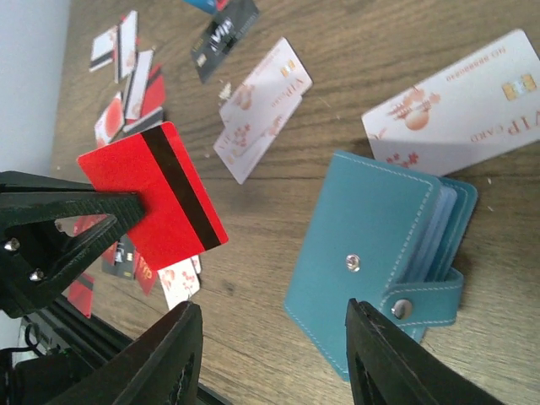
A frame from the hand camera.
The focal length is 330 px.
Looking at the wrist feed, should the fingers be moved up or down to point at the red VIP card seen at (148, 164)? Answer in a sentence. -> Going by the hand-eye camera, the hand must shift toward the red VIP card seen at (148, 164) up.
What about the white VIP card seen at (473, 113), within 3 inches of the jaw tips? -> no
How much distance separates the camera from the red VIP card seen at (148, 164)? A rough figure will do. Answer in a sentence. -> From the lens, the red VIP card seen at (148, 164) is about 7 inches away.
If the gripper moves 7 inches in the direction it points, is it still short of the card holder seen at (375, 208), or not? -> no
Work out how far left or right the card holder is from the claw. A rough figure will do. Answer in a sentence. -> The arm's lateral step to align the jaws with the card holder is 2 inches right.
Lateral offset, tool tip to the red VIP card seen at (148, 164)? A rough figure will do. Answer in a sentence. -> Compared with the fingertips, the red VIP card seen at (148, 164) sits off to the side by 3 inches left.
